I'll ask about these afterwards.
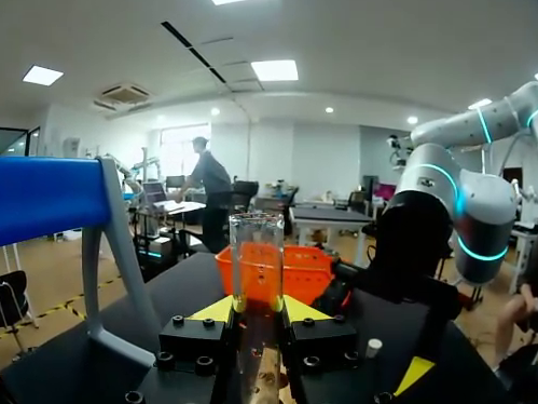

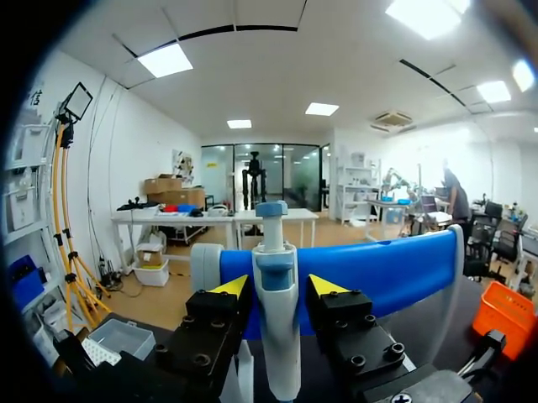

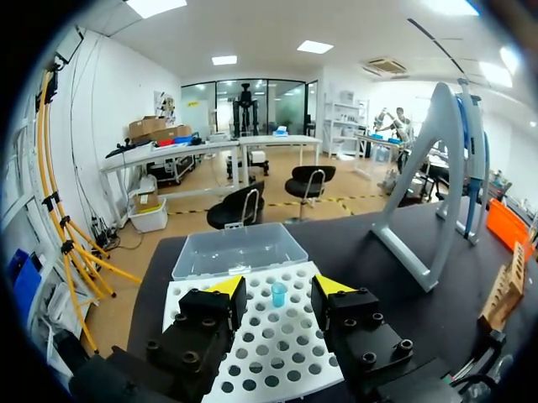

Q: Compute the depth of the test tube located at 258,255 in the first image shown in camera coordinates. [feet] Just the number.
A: 0.3
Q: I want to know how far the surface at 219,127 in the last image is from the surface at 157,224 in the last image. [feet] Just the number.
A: 14.6
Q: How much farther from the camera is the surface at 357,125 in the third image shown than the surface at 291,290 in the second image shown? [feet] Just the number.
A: 13.1
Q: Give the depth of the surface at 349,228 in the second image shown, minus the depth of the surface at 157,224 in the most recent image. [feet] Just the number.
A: 7.8
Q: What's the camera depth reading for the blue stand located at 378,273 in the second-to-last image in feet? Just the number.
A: 0.4
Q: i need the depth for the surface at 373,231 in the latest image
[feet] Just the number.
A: 1.0
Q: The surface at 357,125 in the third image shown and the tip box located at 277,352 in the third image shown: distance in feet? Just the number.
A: 16.8
